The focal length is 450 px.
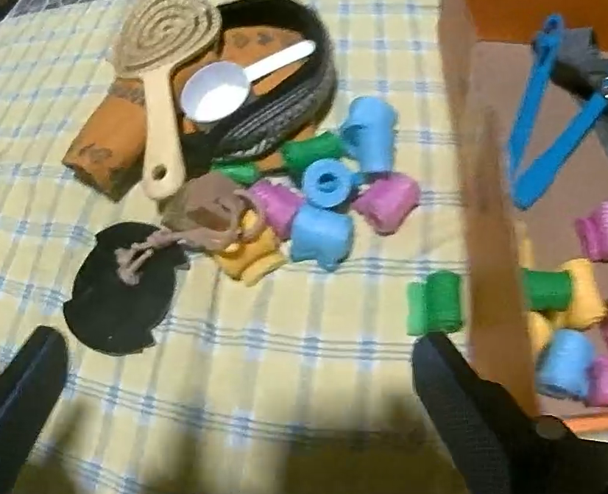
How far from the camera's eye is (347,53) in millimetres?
327

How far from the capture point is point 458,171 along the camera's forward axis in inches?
10.70

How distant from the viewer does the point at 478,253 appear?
21.7 cm

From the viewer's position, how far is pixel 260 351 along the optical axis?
9.23 inches

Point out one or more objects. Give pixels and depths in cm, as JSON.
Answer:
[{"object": "black bowl", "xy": [295, 104], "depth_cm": 26.1}, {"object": "white scoop", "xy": [221, 86], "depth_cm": 26.7}, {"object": "black disc", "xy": [124, 289], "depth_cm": 24.8}, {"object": "orange cardboard box", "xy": [486, 185], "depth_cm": 19.7}, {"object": "beige hairbrush", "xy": [163, 60], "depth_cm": 27.8}]

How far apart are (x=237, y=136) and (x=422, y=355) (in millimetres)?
188

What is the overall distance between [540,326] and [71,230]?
0.286m

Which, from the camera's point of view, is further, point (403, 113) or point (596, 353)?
point (403, 113)

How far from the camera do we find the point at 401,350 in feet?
0.750

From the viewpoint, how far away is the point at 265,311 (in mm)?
245

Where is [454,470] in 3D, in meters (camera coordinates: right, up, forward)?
(0.077, -0.111, 0.198)

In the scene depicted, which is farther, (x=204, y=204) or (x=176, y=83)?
(x=176, y=83)

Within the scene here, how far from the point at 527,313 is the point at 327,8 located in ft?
1.038

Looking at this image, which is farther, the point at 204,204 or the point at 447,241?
the point at 447,241

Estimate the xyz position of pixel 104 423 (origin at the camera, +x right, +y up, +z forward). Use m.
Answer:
(-0.106, -0.100, 0.220)

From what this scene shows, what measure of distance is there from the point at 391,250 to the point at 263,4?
7.95 inches

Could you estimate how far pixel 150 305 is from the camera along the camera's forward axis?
244 mm

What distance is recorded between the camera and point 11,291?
0.855 ft
